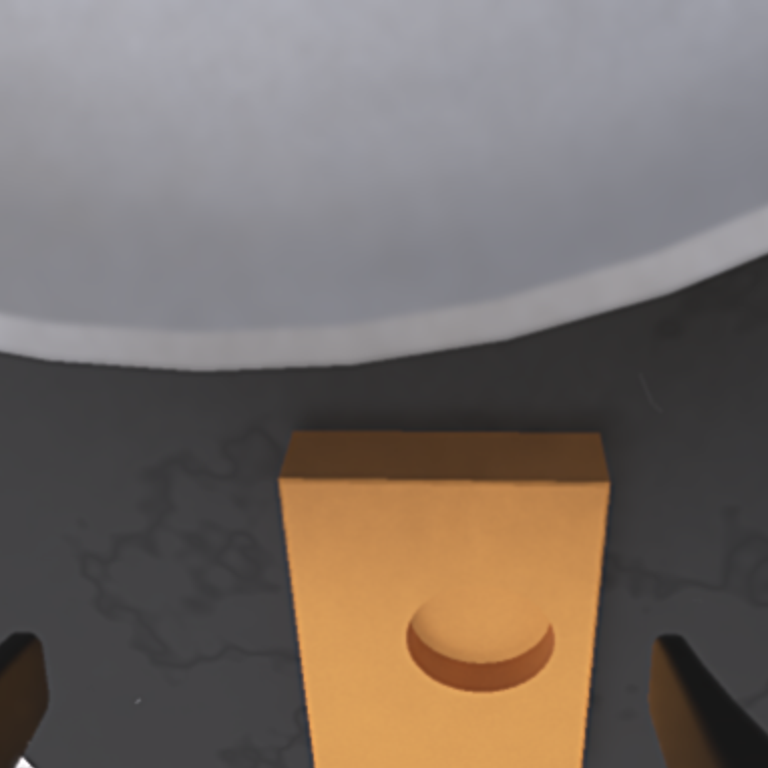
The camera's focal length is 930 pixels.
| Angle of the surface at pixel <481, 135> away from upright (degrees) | 36 deg |
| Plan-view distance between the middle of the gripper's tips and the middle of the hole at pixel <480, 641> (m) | 0.036 m |
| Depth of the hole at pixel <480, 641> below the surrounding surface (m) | 0.007 m |
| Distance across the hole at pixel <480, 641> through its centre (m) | 0.026 m |
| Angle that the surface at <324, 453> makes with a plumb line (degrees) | 0 deg |
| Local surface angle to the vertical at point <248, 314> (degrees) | 1 deg |
